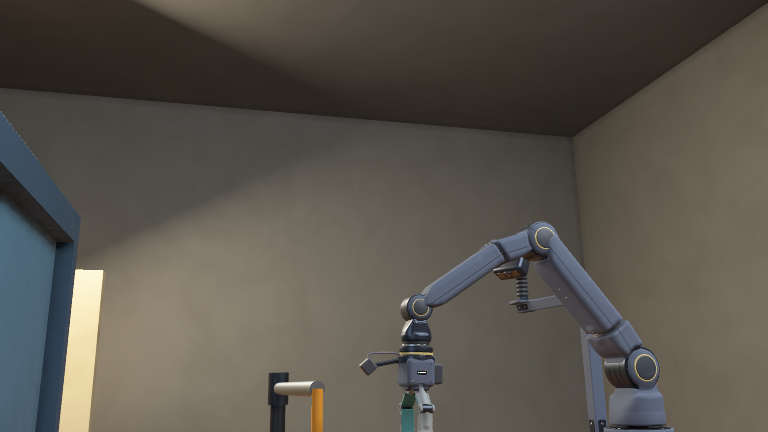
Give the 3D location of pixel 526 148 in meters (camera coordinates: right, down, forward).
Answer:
(1.102, -0.522, 5.022)

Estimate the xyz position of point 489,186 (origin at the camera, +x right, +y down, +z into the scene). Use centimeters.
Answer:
(78.9, -22.1, 485.9)

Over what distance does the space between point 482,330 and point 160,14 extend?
2875mm

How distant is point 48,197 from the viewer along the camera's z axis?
160.2 cm

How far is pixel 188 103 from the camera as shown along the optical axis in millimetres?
4421

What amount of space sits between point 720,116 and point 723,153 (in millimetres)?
213

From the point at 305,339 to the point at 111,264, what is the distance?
4.275ft

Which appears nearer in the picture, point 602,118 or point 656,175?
point 656,175

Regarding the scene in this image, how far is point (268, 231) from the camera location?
435.2cm

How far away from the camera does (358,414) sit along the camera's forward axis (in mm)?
4204

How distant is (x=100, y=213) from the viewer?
4.109 meters

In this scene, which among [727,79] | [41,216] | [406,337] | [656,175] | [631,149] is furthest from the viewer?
[631,149]

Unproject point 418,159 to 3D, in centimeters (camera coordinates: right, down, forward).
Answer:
(25.3, -41.5, 476.6)

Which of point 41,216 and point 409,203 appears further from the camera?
point 409,203

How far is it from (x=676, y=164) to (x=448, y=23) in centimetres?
167.6

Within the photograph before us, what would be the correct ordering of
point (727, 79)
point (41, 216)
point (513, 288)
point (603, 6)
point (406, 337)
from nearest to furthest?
point (406, 337)
point (41, 216)
point (603, 6)
point (727, 79)
point (513, 288)

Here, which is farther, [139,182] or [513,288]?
[513,288]

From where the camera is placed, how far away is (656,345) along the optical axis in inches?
159.92

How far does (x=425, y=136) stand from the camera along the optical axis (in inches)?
190.04

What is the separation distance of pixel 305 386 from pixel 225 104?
3.345 meters

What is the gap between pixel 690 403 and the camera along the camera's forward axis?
12.308 feet

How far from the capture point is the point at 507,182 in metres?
4.906

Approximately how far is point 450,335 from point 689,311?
1.522m
